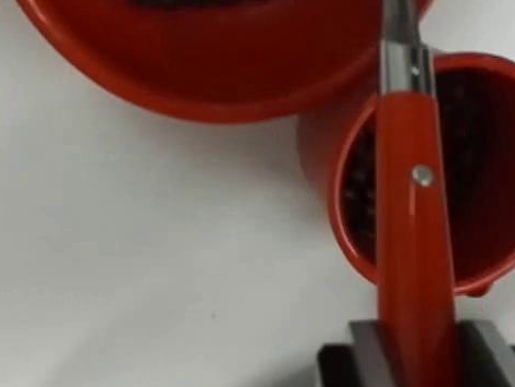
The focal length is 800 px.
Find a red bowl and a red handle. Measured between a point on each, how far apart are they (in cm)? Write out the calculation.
Red bowl: at (235, 64), depth ≈ 30.4 cm
Red handle: at (415, 304), depth ≈ 16.7 cm
Offset in the image plane ≈ 9.8 cm
Depth offset = 30.4 - 16.7 = 13.7 cm
Straight-line distance = √(offset in the image plane² + depth offset²) = √(9.8² + 13.7²) = 16.8 cm
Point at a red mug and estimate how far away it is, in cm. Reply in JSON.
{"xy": [502, 226], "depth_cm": 30.7}
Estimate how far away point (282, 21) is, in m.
0.310
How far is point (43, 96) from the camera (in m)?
0.321
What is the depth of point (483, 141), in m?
0.319
